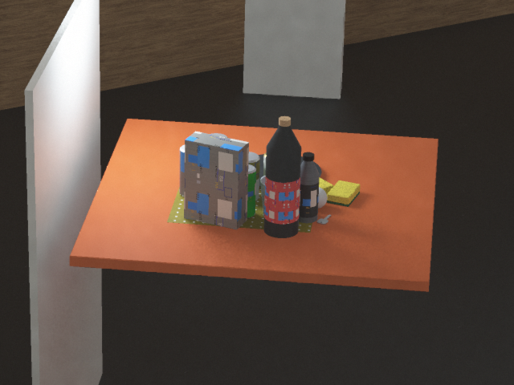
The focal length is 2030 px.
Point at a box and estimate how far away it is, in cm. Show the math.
Location: (216, 180)
Endpoints: (214, 224), (217, 136)
Span in the image = √((217 - 214)² + (224 - 136)²) = 88 px
Real span ≈ 23.0 cm
Distance from the camera = focal length × real span / span in the image = 2030 × 23.0 / 88 = 530.6 cm
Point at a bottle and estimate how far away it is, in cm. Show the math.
Location: (308, 189)
Endpoints: (308, 222), (310, 153)
Span in the image = √((310 - 308)² + (222 - 153)²) = 69 px
Real span ≈ 18.6 cm
Distance from the camera = focal length × real span / span in the image = 2030 × 18.6 / 69 = 547.2 cm
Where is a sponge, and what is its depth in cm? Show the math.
Location: (343, 193)
Endpoints: (329, 190), (357, 196)
Span in the image = √((357 - 329)² + (196 - 190)²) = 29 px
Real span ≈ 7.4 cm
Distance from the camera = focal length × real span / span in the image = 2030 × 7.4 / 29 = 518.0 cm
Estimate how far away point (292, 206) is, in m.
5.112
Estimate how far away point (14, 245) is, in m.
6.952
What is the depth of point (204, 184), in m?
5.164
